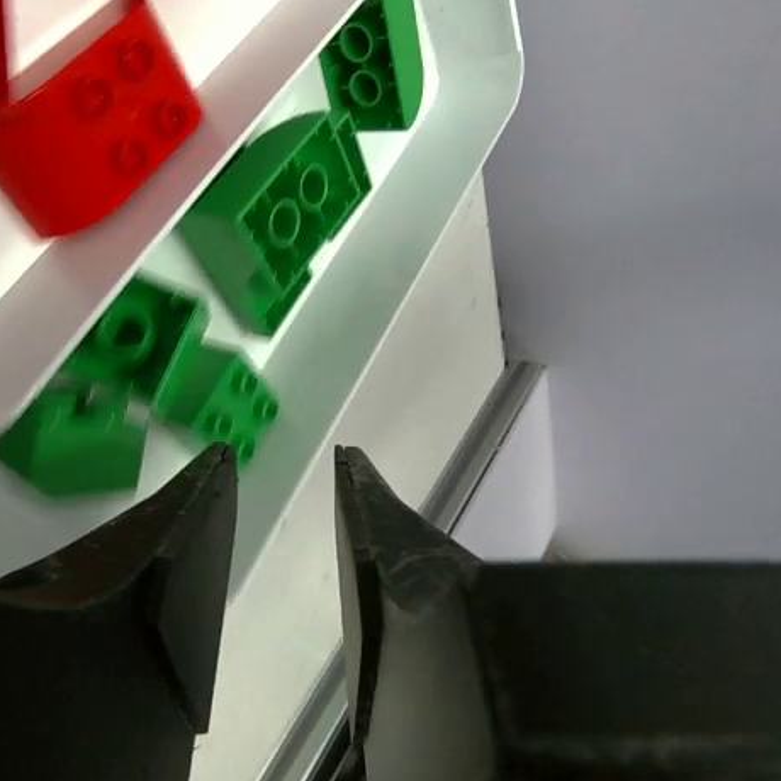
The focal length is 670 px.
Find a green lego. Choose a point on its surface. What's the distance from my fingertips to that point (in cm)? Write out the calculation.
Where the fingertips would meet: at (284, 460), depth ≈ 14.9 cm
Green lego: at (372, 63), depth ≈ 23.8 cm
Ahead = object depth - fingertip depth = 23.8 - 14.9 = 8.9 cm
Right of the fingertips ≈ 2.8 cm
Down from the fingertips ≈ -13.2 cm
Straight-line distance = sqrt(ahead^2 + right^2 + down^2) = sqrt(8.9^2 + 2.8^2 + (-13.2)^2) = 16.2 cm
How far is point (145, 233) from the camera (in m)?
0.156
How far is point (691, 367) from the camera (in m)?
0.466
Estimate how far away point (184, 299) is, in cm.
17.4
